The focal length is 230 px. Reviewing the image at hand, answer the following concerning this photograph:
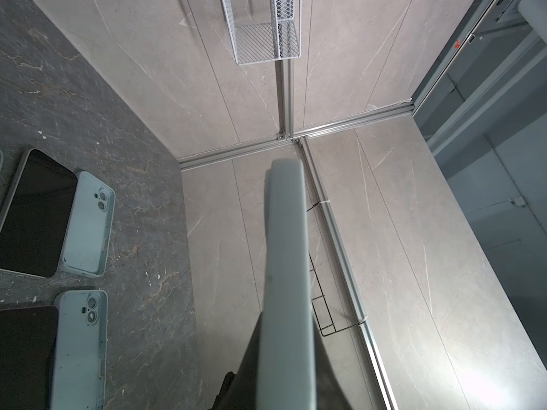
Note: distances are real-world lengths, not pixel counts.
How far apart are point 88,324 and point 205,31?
540mm

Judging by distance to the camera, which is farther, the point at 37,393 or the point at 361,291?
the point at 361,291

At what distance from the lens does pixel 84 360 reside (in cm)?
32.7

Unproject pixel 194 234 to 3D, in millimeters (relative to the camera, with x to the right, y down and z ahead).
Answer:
(-276, 94, 826)

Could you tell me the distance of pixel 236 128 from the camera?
797mm

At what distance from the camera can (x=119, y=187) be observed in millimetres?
479

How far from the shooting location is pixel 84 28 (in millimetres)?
439

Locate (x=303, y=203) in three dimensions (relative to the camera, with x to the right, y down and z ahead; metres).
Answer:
(0.010, -0.001, 0.076)

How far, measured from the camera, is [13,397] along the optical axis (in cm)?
24.3

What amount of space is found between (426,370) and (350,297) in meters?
0.27

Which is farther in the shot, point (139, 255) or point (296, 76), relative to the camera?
point (296, 76)

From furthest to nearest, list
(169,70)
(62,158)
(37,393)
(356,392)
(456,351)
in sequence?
1. (456,351)
2. (169,70)
3. (62,158)
4. (37,393)
5. (356,392)

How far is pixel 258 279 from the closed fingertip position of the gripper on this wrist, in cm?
69.9

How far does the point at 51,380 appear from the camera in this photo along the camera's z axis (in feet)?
0.91

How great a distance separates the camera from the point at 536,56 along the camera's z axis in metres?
1.58

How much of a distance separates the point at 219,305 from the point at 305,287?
0.76 metres

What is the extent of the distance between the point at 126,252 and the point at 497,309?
3.330ft

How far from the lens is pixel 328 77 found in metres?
0.68

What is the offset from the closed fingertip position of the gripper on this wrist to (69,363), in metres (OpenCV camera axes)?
(-0.255, 0.136, 0.212)

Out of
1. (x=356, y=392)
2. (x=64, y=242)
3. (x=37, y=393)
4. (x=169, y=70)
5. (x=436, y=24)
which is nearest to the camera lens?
(x=356, y=392)

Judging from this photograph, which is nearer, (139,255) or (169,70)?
(139,255)

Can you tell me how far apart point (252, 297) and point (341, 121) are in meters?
0.69

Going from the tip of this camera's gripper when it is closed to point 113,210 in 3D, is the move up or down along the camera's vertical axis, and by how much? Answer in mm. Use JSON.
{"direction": "up", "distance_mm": 39}

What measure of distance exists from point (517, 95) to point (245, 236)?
112.67 inches

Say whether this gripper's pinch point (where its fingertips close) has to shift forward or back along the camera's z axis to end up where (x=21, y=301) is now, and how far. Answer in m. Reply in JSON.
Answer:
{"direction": "forward", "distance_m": 0.176}

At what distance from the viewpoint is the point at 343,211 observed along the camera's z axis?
80.8 centimetres

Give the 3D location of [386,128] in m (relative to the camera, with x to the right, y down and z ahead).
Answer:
(0.459, -0.290, 0.891)
